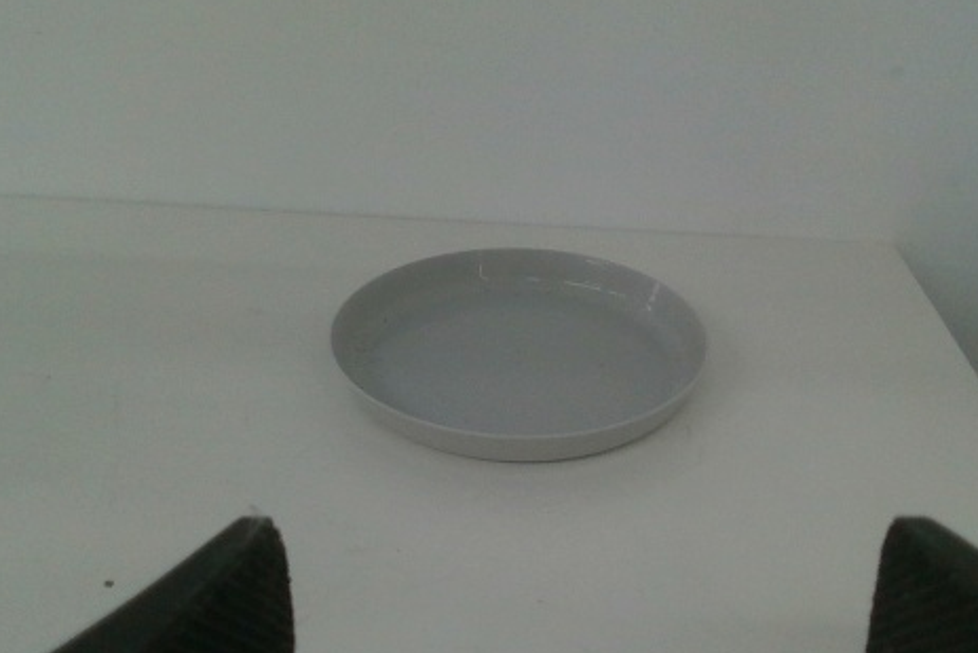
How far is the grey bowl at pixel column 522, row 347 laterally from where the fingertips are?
0.4 inches left
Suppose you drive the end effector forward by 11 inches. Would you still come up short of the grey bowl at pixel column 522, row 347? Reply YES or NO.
YES
